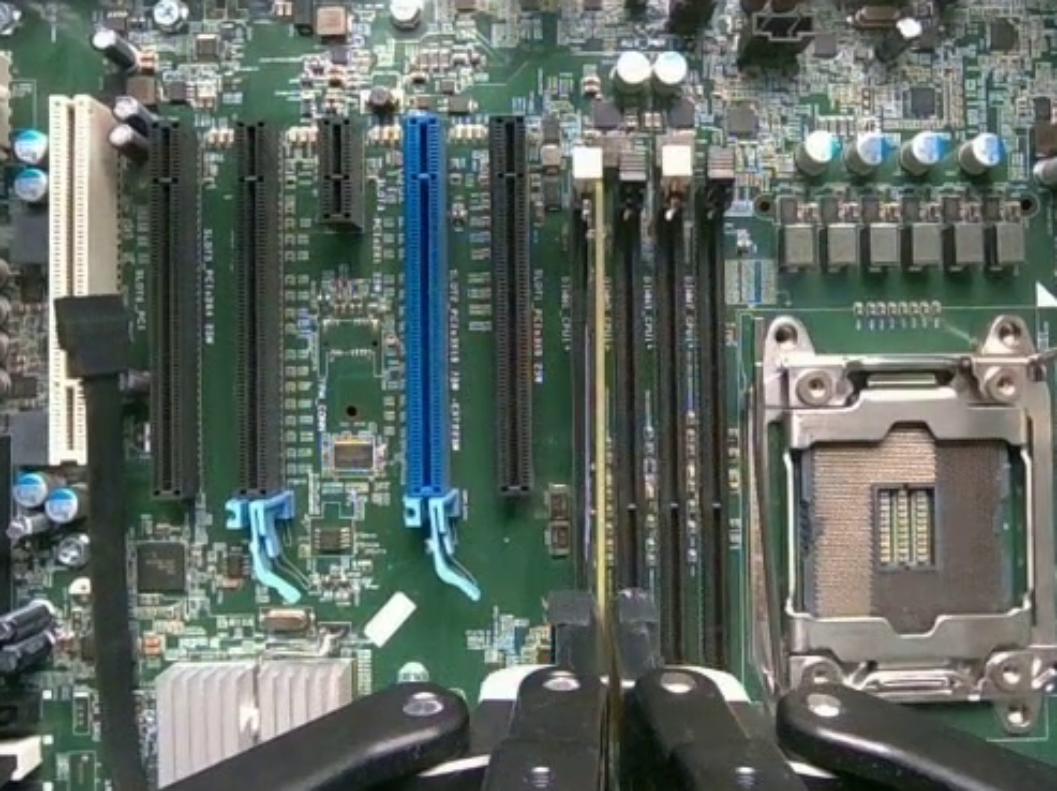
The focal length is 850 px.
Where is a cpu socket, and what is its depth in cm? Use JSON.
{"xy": [907, 485], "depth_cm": 20.8}
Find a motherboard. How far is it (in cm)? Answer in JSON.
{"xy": [537, 288], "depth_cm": 21.2}
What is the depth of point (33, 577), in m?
0.209
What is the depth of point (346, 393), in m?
0.211
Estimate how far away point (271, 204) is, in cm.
20.8
